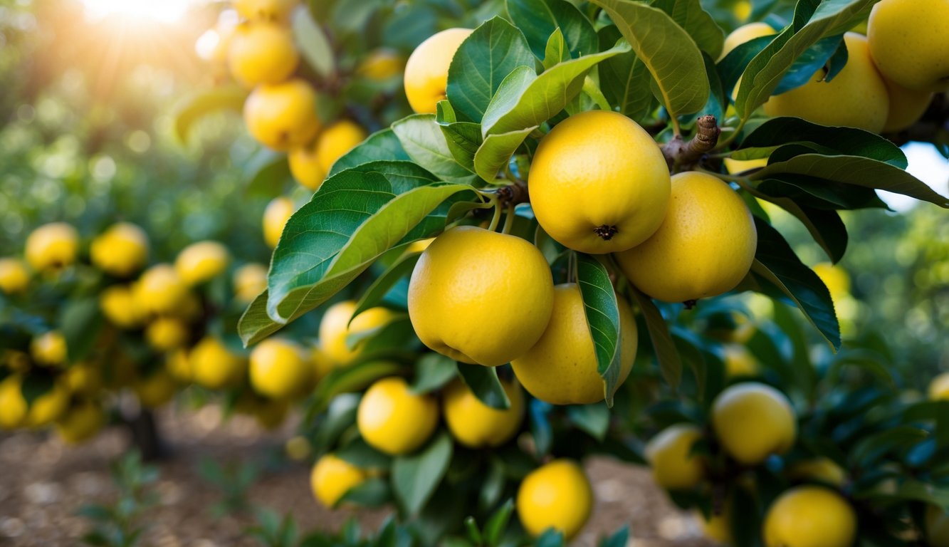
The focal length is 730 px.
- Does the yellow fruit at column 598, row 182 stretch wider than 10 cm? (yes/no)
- No
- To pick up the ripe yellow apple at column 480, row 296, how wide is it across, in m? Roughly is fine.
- 0.07 m
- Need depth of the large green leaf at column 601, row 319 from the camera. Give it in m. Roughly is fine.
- 0.37 m
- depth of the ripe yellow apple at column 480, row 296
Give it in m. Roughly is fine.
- 0.36 m
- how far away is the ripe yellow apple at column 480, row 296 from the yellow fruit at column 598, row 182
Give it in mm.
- 79 mm
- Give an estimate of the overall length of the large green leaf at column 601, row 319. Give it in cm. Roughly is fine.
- 8 cm
